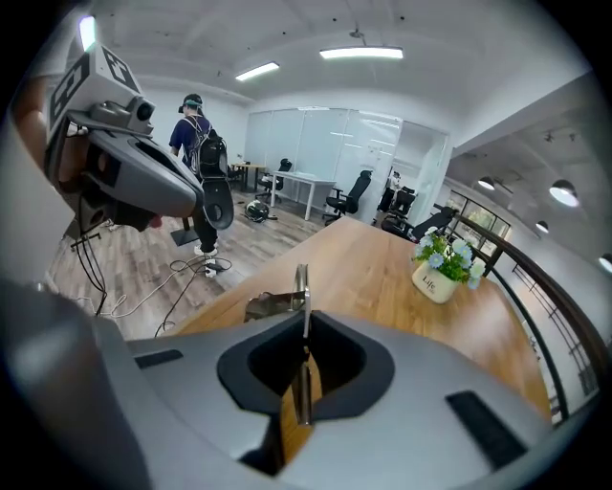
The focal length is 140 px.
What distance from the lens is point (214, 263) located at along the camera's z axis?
1.23 metres

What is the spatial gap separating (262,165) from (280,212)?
2.07 m

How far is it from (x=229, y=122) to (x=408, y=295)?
218.49 inches

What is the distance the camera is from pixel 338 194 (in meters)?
2.80

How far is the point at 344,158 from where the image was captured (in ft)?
9.16

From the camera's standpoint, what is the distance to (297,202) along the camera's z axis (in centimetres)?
373.9

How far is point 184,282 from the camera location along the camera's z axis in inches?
38.56

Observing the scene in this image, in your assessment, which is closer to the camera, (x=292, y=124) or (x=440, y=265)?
(x=440, y=265)

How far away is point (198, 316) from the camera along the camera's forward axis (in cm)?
18.6

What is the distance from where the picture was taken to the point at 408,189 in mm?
3211

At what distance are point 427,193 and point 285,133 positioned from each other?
11.937ft

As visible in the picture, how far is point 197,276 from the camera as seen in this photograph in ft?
3.56

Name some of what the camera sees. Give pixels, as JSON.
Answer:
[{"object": "blade", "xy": [301, 287]}]

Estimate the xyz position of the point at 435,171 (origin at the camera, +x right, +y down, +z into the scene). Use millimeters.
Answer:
(2458, -1357, 2105)

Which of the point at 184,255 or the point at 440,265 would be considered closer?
the point at 440,265

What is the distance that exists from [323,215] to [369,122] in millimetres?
2176

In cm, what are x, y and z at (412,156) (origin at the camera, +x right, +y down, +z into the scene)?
(252.4, -208.0, 277.4)
